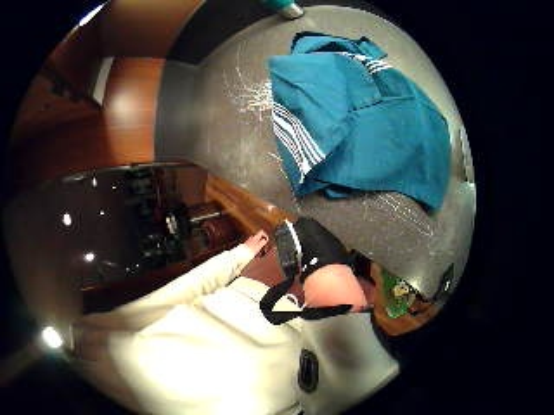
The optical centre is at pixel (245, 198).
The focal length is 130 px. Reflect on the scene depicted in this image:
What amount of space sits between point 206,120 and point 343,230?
59.7cm

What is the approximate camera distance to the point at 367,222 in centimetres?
17.8

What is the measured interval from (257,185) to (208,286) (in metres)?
0.279

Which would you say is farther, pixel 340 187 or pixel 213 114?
pixel 213 114

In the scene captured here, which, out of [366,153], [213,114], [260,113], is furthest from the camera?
[213,114]

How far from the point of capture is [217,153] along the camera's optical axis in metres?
0.481

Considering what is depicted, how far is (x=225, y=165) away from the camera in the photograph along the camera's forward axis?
0.451 m

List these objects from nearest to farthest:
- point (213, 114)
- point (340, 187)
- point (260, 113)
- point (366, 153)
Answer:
point (366, 153), point (340, 187), point (260, 113), point (213, 114)

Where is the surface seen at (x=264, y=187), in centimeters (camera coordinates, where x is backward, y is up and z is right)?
(-34.3, 2.8, 4.7)

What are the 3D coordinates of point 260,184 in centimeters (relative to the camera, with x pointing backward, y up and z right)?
(-35.0, 3.8, 3.9)

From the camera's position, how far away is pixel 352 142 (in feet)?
0.509

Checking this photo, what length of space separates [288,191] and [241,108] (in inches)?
11.13

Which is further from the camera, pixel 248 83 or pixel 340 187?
pixel 248 83

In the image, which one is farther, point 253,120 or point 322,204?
point 253,120

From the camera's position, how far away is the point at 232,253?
0.353 meters

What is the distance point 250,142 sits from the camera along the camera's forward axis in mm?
354

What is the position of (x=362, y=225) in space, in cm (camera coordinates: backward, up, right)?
(-18.5, -4.8, 20.5)

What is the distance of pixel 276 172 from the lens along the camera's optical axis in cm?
30.8

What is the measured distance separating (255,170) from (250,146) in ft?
0.232

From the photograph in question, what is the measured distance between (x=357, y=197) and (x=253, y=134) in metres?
0.286

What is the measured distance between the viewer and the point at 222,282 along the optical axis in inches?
11.45

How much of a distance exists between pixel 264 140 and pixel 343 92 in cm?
21.4

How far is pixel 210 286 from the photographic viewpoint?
0.889ft
